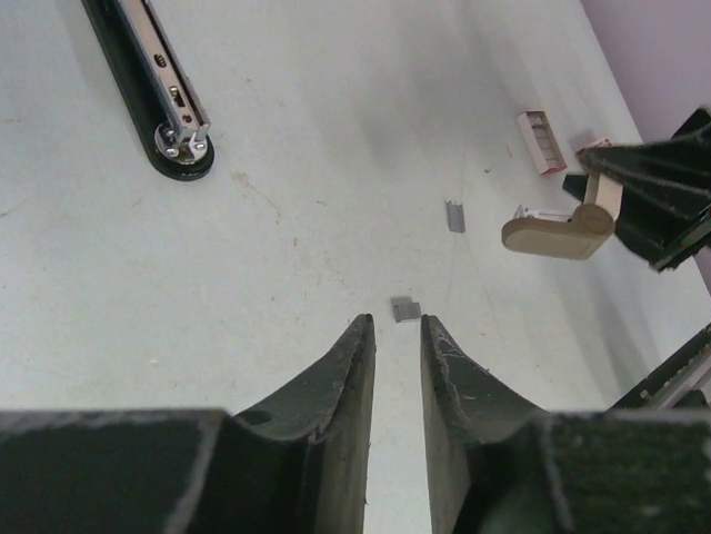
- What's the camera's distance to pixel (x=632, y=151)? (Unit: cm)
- I'd estimate 29.4 cm.
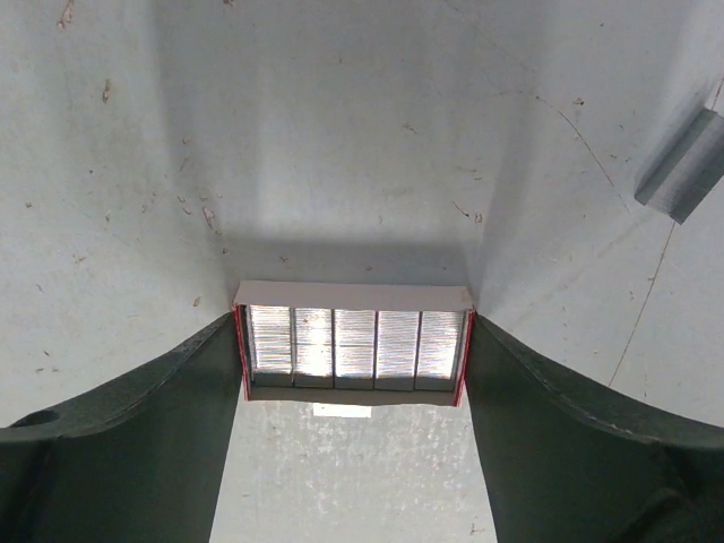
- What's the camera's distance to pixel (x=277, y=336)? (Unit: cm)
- I'd estimate 14.3 cm.
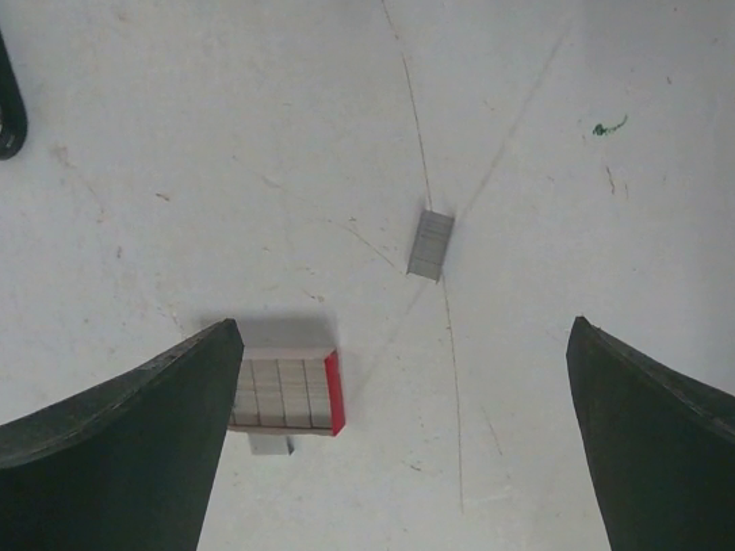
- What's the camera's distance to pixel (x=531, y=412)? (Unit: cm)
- I'd estimate 23.3 cm.
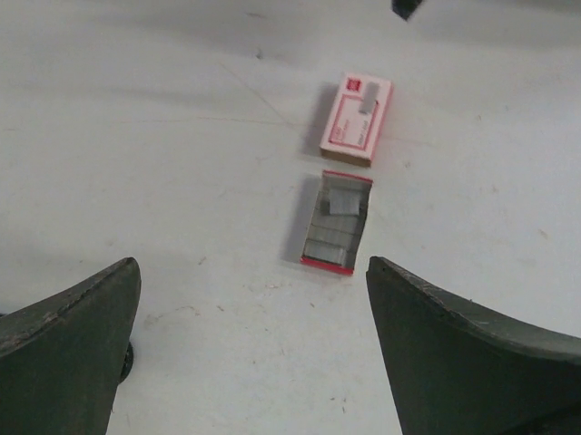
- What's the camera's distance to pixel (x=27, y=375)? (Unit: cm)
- I'd estimate 7.2 cm.
